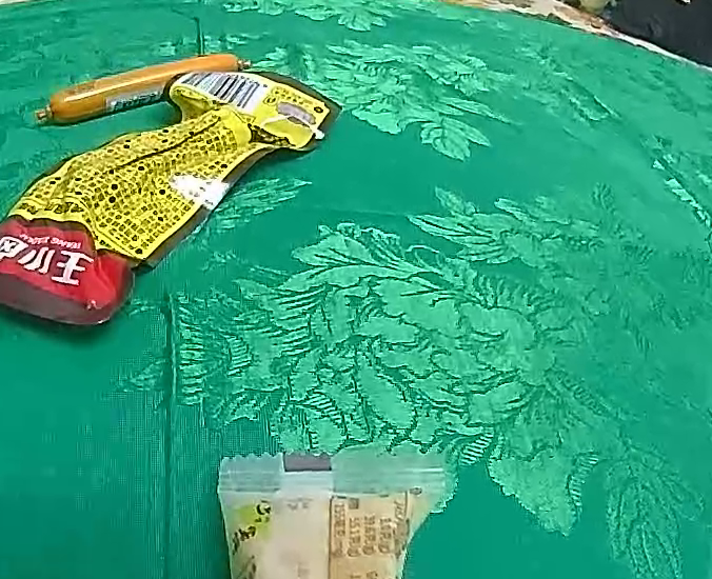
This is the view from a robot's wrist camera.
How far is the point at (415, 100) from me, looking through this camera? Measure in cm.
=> About 31.3 cm.
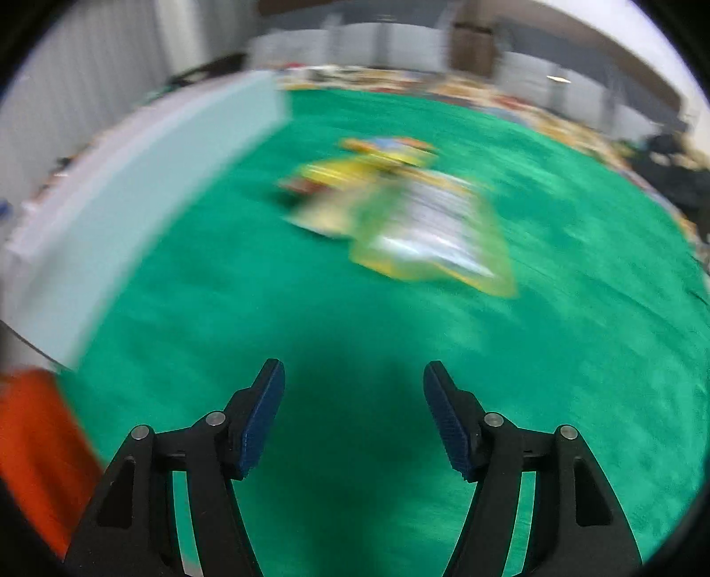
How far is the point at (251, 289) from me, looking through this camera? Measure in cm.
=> About 18.9 cm.
